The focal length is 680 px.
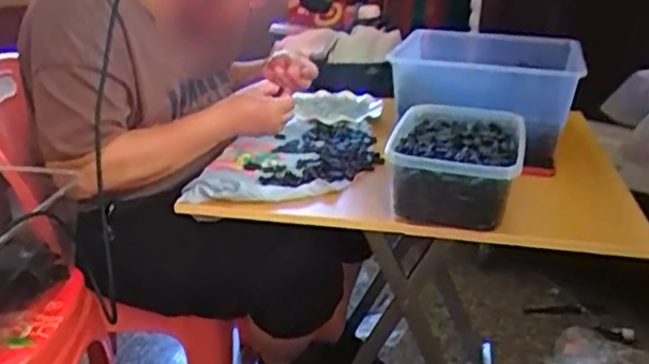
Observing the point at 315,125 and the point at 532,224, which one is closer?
the point at 532,224

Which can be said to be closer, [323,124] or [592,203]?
[592,203]

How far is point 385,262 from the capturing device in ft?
3.386

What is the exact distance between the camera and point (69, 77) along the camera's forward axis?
2.945 feet

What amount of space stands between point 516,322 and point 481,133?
761 mm

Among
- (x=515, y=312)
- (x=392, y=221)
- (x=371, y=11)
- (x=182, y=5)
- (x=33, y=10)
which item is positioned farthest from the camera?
(x=371, y=11)

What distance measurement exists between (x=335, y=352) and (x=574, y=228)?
1.651 feet

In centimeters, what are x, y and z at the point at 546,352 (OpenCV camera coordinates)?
(44.6, 34.3, 136.9)

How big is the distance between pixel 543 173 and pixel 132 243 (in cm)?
62.1

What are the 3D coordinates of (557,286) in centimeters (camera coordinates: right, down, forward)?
(53.9, 24.2, 157.8)

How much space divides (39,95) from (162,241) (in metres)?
0.265

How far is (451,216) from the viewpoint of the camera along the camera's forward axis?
0.814 meters

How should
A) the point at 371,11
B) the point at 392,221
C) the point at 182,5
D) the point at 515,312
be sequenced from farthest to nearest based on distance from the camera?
the point at 371,11 > the point at 515,312 > the point at 182,5 > the point at 392,221

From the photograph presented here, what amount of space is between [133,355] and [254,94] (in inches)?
26.89

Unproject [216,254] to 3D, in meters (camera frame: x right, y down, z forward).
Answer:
(-0.151, 0.102, 0.959)

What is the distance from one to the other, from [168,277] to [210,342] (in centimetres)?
16.1

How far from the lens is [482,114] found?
97.6 centimetres

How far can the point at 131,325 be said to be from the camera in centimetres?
105.4

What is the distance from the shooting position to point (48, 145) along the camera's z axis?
2.990 feet

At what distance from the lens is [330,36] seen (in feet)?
6.886

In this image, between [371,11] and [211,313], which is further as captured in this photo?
[371,11]

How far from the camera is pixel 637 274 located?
1306 mm

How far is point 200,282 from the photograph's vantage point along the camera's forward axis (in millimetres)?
991
